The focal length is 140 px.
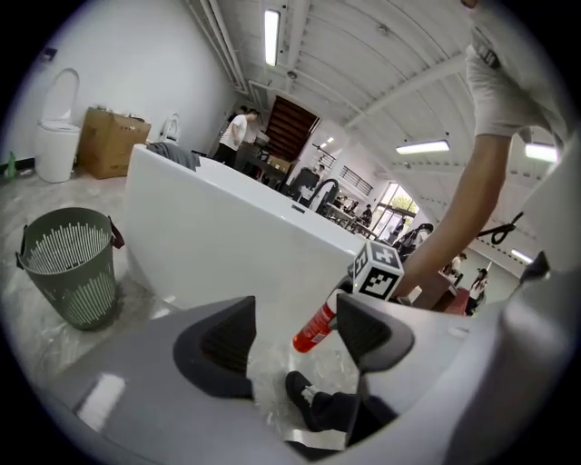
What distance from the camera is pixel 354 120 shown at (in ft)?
8.078

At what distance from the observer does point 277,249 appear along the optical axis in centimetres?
37.0

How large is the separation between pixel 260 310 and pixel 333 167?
3.617 meters

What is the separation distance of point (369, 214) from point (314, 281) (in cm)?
566.7

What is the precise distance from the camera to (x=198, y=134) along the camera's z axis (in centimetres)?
264.8

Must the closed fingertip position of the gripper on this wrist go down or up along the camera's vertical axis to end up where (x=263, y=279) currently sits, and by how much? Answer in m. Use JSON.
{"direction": "down", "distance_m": 0.096}

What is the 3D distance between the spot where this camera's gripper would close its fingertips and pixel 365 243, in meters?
0.177

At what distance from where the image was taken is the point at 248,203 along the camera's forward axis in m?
0.322

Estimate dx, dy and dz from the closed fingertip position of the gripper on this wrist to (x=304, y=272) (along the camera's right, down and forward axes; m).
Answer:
(0.028, 0.074, 0.293)

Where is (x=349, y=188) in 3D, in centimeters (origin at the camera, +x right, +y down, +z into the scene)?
(230.3, -171.0, 514.6)

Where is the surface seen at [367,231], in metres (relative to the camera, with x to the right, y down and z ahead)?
(2.223, 0.009, 3.794)

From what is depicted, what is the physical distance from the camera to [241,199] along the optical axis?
0.318m

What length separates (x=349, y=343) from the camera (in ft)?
0.212

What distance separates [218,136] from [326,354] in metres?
5.339

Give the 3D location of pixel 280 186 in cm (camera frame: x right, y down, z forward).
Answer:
(-31.7, -111.2, 333.3)

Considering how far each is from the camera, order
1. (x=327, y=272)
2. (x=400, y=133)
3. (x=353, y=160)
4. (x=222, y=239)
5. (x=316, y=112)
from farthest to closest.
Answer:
(x=353, y=160) > (x=316, y=112) > (x=400, y=133) > (x=327, y=272) > (x=222, y=239)

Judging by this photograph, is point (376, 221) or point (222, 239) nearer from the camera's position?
point (222, 239)

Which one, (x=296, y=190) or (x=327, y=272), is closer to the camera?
(x=327, y=272)

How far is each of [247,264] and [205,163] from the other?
76.2 cm

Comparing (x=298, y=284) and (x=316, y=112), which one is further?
(x=316, y=112)

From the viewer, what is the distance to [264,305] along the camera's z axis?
0.446m

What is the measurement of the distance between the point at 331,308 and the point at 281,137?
5.083m

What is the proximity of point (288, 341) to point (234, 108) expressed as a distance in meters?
5.582

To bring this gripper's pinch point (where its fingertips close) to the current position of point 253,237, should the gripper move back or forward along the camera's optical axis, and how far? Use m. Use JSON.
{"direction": "forward", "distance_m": 0.243}

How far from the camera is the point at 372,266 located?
18.6 cm

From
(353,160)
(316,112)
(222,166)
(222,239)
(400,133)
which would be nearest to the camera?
(222,239)

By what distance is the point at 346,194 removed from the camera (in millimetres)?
5248
